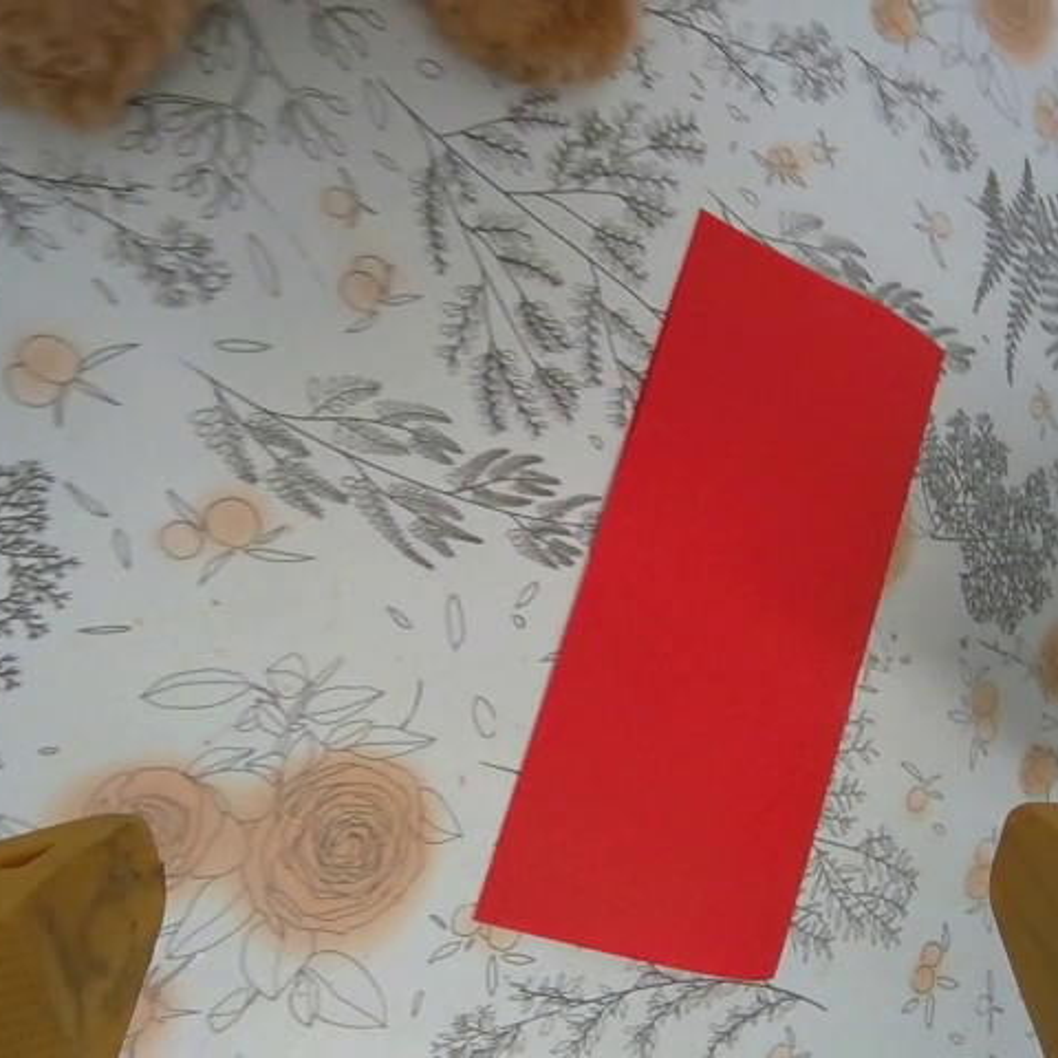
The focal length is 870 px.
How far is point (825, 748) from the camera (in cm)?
25.9
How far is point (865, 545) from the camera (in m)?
0.265
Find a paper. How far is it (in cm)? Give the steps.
Pixel: (730, 598)
Endpoints: (621, 955), (833, 282)
Size in pixels = sqrt((833 - 621)^2 + (955 - 282)^2) = 706 px
Physical size: about 20.1 cm
Depth = focal length * physical size / size in pixels = 870 * 20.1 / 706 = 24.8 cm
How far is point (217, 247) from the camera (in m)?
0.187
